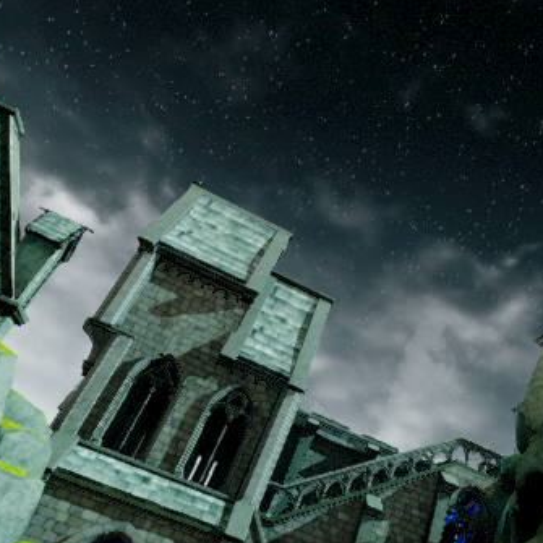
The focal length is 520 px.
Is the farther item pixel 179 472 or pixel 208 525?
pixel 179 472

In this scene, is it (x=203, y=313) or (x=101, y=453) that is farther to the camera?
(x=203, y=313)

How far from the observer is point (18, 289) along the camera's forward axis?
16858 millimetres

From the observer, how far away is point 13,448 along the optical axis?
15485 millimetres

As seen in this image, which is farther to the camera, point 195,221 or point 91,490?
point 195,221

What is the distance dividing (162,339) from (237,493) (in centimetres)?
700

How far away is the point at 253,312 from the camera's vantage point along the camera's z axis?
24596mm

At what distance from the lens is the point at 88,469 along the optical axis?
1867cm

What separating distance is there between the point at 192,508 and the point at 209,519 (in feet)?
2.52

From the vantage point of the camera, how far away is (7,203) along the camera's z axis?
1789cm

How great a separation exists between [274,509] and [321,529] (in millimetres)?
2916

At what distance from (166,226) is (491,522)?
20.1 metres

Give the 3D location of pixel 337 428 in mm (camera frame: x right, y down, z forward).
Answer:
(3271, 7773, 24586)

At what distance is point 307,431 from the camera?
24.3 m

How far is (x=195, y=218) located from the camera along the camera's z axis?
26.8m

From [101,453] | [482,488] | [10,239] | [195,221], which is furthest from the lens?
[195,221]

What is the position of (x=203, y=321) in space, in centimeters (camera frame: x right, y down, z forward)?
(-277, 229, 2310)

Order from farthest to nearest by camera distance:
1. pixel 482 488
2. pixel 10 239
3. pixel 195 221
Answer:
pixel 195 221
pixel 482 488
pixel 10 239

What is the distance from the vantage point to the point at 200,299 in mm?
23614

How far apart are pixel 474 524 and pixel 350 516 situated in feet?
19.8

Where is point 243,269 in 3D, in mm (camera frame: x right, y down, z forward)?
(-1097, 70, 24702)

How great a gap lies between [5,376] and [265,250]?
13725mm

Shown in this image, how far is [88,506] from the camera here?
1807 centimetres
